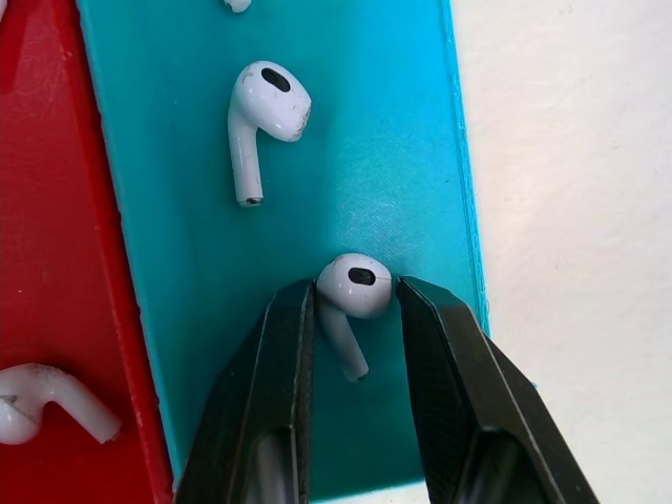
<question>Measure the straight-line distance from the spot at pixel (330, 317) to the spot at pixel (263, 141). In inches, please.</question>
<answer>1.7 inches.</answer>
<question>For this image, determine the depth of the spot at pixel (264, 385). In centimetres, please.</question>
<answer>6.2 centimetres.</answer>
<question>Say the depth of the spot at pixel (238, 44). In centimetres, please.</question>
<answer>9.6 centimetres.</answer>
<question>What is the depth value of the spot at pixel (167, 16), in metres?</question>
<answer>0.092 metres.</answer>
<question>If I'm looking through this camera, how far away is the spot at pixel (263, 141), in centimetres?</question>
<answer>9.7 centimetres.</answer>
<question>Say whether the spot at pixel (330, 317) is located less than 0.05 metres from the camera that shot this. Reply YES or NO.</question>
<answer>NO.</answer>
